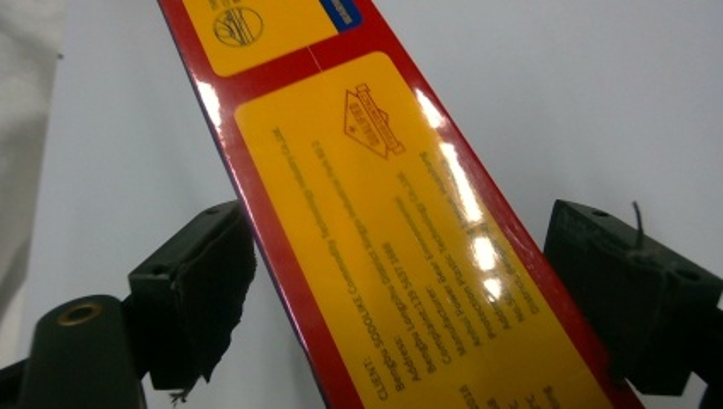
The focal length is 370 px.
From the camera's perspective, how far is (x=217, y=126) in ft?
0.282

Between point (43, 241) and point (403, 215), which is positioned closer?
point (403, 215)

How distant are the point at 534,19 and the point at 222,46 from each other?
0.449 ft

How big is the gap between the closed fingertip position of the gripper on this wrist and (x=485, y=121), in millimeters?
66

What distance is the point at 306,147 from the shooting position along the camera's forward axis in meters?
0.084

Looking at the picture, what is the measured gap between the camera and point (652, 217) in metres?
0.133

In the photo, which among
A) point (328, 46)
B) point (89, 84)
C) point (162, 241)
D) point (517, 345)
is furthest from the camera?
point (89, 84)

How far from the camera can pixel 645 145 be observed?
0.465 ft

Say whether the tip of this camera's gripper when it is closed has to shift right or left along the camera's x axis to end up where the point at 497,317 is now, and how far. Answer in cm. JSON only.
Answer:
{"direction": "right", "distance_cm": 1.8}

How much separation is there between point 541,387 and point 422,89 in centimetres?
6.8

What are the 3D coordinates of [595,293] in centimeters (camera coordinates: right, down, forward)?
(4.7, 1.8, 7.3)

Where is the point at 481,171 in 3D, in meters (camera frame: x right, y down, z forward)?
(0.027, -0.007, 0.083)

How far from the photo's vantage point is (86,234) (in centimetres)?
13.5

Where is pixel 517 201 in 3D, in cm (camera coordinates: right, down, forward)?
(5.7, -0.1, 13.6)

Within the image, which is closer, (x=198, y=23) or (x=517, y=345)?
(x=517, y=345)

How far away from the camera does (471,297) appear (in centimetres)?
7.4

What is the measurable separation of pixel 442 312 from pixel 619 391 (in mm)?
31

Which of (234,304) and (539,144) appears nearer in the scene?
(234,304)

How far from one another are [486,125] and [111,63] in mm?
161

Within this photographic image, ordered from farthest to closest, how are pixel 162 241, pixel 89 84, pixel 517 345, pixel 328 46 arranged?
pixel 89 84 > pixel 162 241 > pixel 328 46 > pixel 517 345

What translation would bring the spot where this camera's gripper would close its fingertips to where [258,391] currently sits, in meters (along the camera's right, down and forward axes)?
(-0.042, 0.053, 0.006)

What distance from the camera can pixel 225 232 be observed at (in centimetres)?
7.8

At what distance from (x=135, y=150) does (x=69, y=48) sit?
0.208 feet

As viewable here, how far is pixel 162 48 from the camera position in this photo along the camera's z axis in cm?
16.1

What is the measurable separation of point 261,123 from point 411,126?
0.114 feet

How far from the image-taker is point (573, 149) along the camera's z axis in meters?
0.142

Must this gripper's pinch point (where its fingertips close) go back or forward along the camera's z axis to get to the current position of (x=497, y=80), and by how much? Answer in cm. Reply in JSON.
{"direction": "forward", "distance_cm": 4.0}
